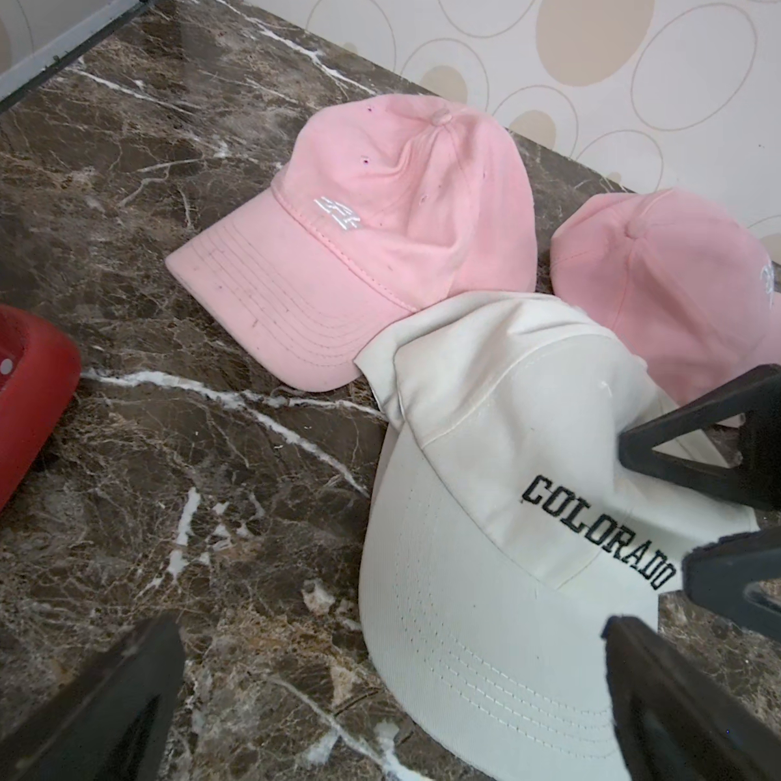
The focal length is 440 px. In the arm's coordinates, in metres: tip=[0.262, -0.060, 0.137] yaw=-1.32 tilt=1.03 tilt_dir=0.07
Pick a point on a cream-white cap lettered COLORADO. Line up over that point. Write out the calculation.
Cream-white cap lettered COLORADO: at (522, 541)
Spot straight below the gripper: (307, 652)
Offset right in the picture ≈ 0.089 m
Offset up in the picture ≈ 0.041 m
Picture right, in the arm's axes = (cos(yaw), sin(yaw)) = (cos(-1.32), sin(-1.32)) = (0.248, -0.969)
Picture up, in the arm's axes = (-sin(yaw), cos(yaw)) = (0.969, 0.248)
Move = offset right · picture right + offset up · picture up = 0.089 · (0.248, -0.969) + 0.041 · (0.969, 0.248) = (0.062, -0.076) m
New position = tip + move = (0.262, -0.060) + (0.062, -0.076) = (0.324, -0.136) m
Distance to move = √(0.062² + (-0.076)²) = 0.098 m
Lined up before the move (within 0.02 m)? 0.098 ≥ 0.02, so no
